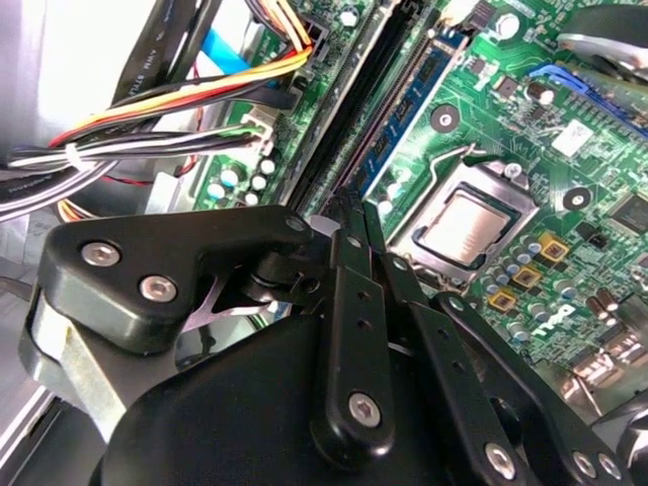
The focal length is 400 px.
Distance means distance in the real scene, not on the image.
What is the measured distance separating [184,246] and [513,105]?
5.61 inches

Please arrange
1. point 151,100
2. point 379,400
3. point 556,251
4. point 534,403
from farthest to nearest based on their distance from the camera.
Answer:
point 556,251
point 151,100
point 534,403
point 379,400

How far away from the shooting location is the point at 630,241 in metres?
0.193

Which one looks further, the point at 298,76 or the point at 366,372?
the point at 298,76

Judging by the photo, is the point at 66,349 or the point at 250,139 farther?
the point at 250,139

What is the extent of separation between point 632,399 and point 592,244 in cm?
7.2

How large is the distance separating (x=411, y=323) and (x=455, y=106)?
102 mm

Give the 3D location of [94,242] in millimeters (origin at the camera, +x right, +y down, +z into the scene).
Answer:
(-44, 1, 77)

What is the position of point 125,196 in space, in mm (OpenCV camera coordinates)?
(-104, -23, 211)

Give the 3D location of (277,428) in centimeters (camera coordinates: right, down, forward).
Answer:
(-0.7, 3.0, 6.4)

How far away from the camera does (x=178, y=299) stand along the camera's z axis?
2.93 inches

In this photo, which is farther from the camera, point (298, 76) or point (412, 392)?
point (298, 76)

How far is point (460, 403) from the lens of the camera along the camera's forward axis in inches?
3.02

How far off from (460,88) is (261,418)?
14.5 centimetres

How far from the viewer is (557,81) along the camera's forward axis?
0.507ft

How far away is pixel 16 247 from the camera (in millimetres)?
159

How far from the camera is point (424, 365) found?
0.291ft

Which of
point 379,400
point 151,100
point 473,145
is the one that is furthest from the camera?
point 473,145

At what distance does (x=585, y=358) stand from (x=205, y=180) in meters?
0.237

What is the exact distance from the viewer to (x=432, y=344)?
9.2 centimetres

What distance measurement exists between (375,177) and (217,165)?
72mm

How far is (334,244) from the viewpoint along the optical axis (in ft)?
0.400

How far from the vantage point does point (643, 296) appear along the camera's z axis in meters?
0.208
